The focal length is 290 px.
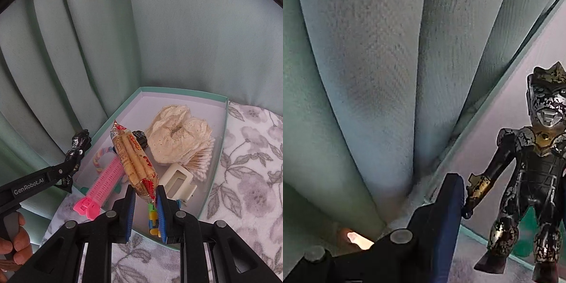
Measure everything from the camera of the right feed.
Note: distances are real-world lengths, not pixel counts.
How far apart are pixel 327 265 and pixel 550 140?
0.096m

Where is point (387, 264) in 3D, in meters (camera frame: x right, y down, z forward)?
(-0.011, 0.033, 0.074)

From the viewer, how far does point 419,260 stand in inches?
3.15

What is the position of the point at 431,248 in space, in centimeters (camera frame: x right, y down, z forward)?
(0.1, 3.1, 8.2)

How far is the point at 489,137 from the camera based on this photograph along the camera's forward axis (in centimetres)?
22.1

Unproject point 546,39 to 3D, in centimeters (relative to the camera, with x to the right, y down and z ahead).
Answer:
(12.1, -10.4, 26.8)

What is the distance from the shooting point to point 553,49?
0.263 meters

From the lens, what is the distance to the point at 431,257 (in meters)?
0.079

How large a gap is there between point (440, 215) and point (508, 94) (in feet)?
0.557

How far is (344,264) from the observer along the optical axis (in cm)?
7.9

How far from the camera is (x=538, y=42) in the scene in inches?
10.45

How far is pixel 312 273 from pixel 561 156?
0.101 metres

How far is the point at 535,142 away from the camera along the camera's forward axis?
11.5cm

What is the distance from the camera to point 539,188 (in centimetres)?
10.8

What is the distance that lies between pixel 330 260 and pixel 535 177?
8.1cm

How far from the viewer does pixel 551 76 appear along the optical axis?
115 mm
